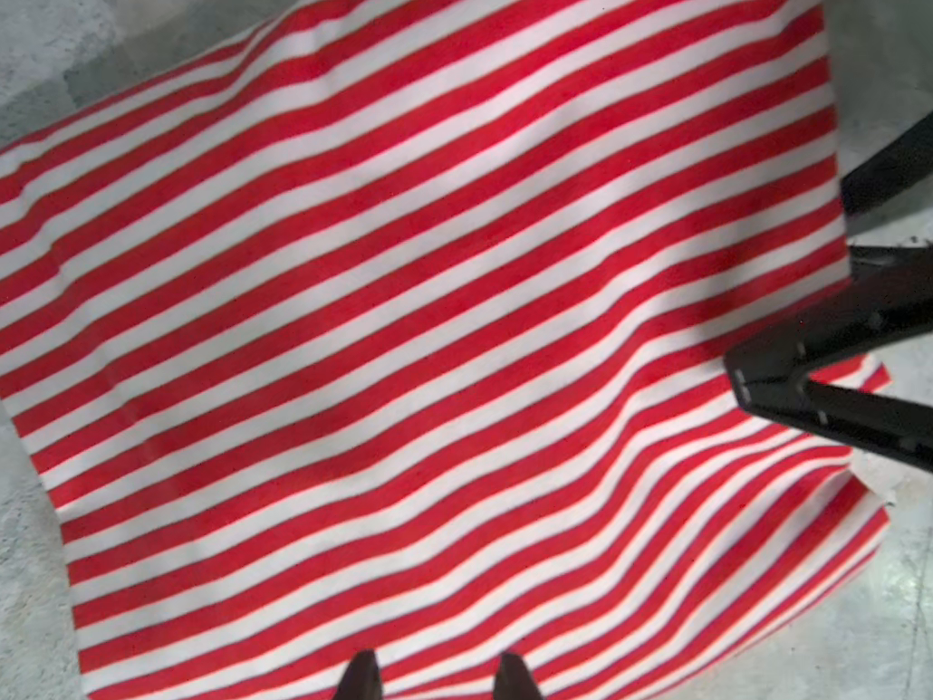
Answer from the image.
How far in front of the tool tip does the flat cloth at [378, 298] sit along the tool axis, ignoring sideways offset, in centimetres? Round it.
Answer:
7 centimetres from the fingertips.
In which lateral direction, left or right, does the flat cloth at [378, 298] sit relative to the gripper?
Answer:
The flat cloth at [378, 298]? left.
